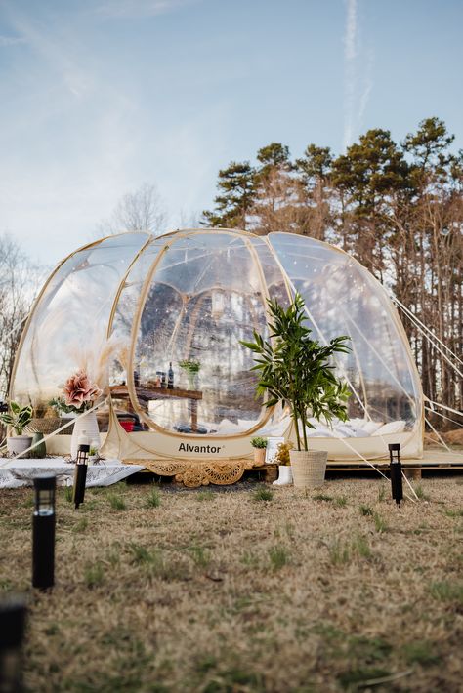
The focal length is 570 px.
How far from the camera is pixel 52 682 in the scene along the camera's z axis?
1.78m

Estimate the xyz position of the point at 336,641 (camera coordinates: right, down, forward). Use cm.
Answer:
(39, 109, 209)

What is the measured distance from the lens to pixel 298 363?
6055 mm

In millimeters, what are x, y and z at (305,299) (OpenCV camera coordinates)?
(981, -630, 7535)

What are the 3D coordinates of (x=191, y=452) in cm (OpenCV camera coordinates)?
(-47, 126, 671)

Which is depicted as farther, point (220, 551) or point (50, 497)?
point (220, 551)

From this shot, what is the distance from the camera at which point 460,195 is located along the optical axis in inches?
642

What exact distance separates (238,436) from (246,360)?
994 millimetres

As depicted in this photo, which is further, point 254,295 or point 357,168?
point 357,168

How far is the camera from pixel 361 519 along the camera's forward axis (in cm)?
429

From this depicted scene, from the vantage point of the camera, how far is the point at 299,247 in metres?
7.95

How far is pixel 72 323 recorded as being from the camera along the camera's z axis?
7426mm

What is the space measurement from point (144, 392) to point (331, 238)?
40.4 feet

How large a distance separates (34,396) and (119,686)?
6.01 m

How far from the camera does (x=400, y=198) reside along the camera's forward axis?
57.5 ft

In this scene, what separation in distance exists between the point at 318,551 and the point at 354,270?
5235 millimetres

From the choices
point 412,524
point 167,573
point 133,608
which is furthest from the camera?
point 412,524

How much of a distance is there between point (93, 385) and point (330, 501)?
2.81 m

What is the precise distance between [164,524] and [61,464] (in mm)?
2299

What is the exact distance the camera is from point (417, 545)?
3539 mm

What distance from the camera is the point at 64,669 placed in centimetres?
187

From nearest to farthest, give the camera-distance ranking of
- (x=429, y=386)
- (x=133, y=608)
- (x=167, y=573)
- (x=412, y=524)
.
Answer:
(x=133, y=608) → (x=167, y=573) → (x=412, y=524) → (x=429, y=386)

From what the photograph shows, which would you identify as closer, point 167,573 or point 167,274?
point 167,573
